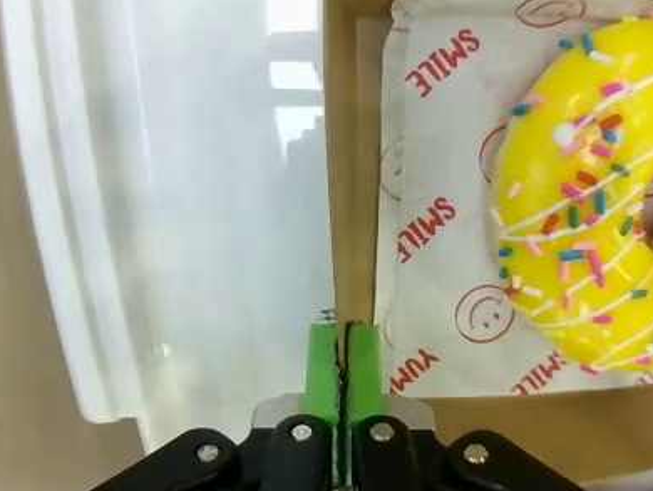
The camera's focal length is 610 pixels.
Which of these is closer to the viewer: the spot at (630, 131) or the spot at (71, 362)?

the spot at (630, 131)

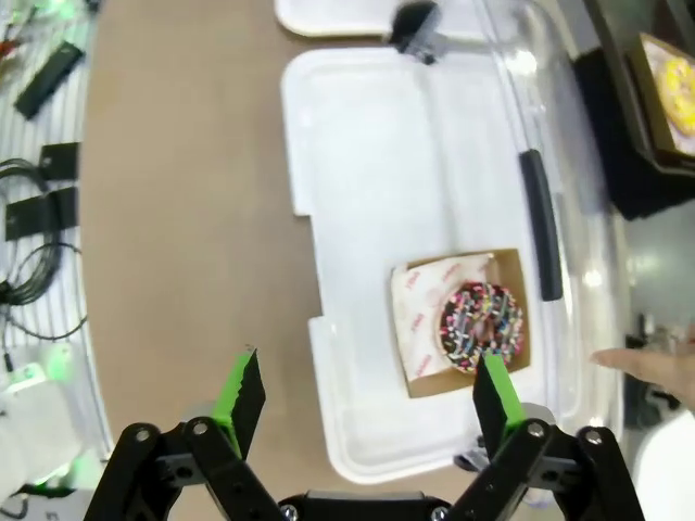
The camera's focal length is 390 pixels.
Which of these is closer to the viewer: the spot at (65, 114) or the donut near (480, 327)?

the donut near (480, 327)

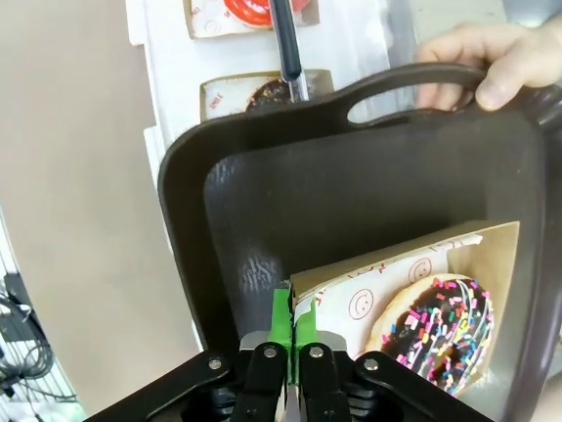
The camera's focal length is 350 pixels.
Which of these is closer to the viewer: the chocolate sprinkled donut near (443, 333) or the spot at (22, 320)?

the chocolate sprinkled donut near (443, 333)

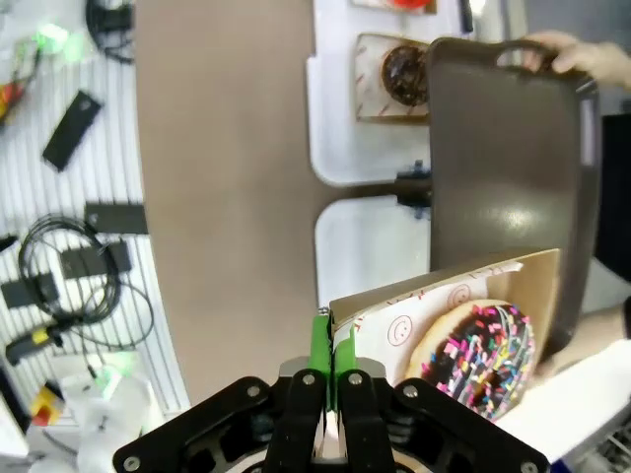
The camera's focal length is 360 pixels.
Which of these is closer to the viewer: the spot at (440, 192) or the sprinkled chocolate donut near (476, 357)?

the sprinkled chocolate donut near (476, 357)

